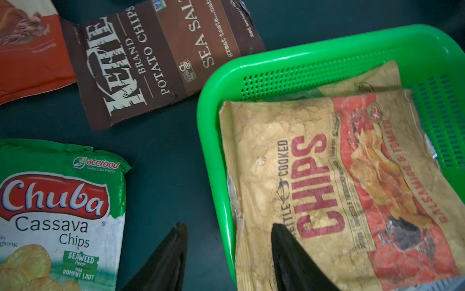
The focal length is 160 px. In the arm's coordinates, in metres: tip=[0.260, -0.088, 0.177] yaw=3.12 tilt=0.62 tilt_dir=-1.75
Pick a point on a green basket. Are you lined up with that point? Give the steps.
Green basket: pixel (280, 72)
Spot straight below the gripper: (221, 204)
Offset right in the image ~ 0.075 m
Offset up in the image ~ 0.149 m
Image right, in the arm's axes = (cos(yaw), sin(yaw)) = (cos(3.12), sin(3.12)) = (-1.000, 0.022)
Image up, in the arm's axes = (-sin(yaw), cos(yaw)) = (-0.022, -1.000)
Move = offset right * image right + offset up * image up = 0.075 * (-1.000, 0.022) + 0.149 * (-0.022, -1.000) = (-0.078, -0.147) m
Target = tip + move = (0.260, -0.088) + (-0.078, -0.147) = (0.182, -0.235) m
Length of the move = sqrt((-0.078)**2 + (-0.147)**2) = 0.166 m
Lined up (within 0.02 m)? 0.166 >= 0.02, so no
